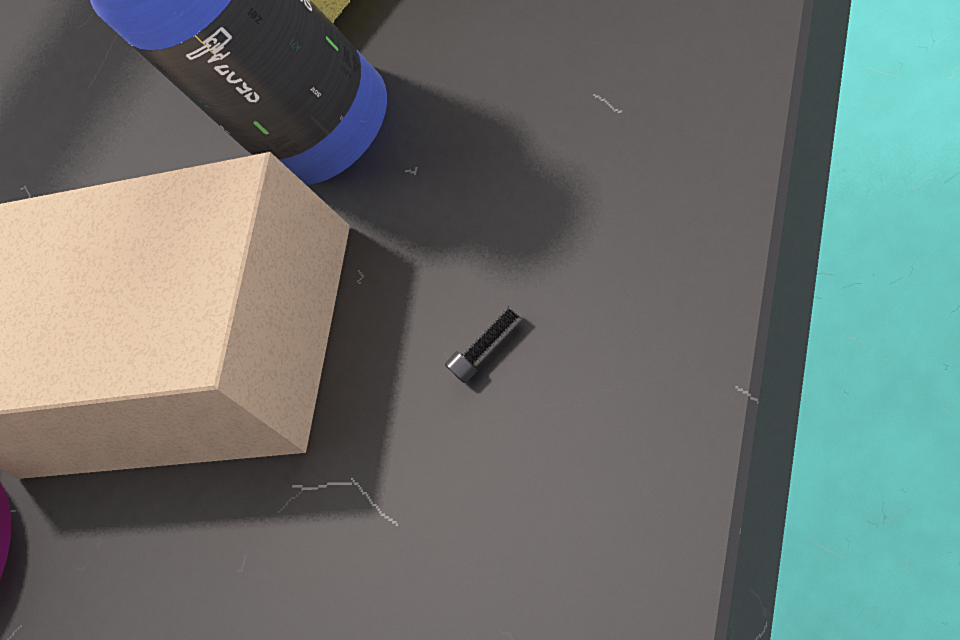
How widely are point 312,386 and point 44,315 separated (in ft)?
0.262

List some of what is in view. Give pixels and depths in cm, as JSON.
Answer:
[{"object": "box", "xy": [165, 319], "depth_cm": 47.7}]

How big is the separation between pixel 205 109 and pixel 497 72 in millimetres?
86

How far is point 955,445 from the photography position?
121.5cm

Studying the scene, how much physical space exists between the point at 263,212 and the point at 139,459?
8.4cm

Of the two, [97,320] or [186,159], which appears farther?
[186,159]

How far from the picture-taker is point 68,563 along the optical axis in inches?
20.21

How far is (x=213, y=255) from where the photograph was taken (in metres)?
0.479

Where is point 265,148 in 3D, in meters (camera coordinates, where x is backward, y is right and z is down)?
(-0.522, -0.063, -0.051)

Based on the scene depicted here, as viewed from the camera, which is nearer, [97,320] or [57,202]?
[97,320]

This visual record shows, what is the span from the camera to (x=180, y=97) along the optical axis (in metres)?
0.587

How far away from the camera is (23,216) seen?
1.731 feet

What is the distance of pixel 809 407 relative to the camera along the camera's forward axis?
1284 millimetres

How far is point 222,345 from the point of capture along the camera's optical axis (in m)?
0.462

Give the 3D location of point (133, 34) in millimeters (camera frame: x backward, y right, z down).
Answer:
(-479, -94, -77)

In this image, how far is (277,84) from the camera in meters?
0.501

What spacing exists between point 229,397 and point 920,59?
102.9 centimetres

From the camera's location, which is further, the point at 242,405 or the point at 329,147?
the point at 329,147
